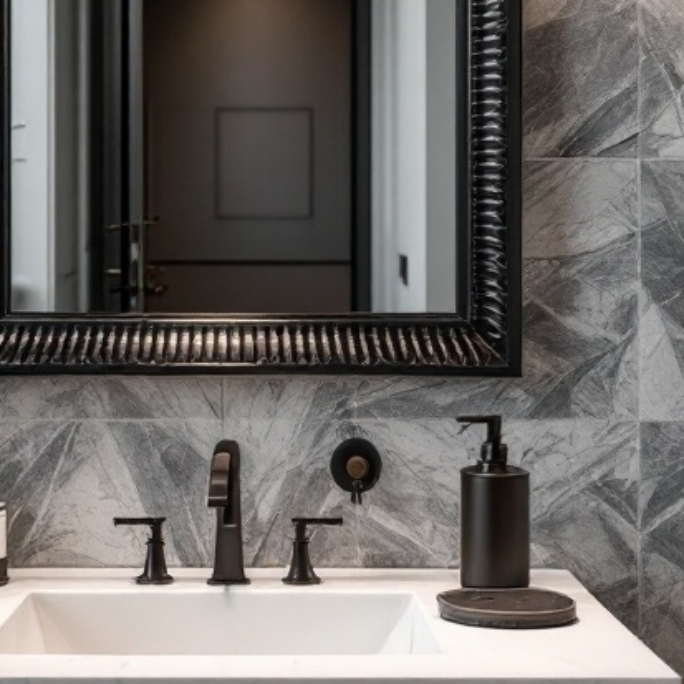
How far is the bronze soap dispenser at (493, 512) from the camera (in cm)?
160.7
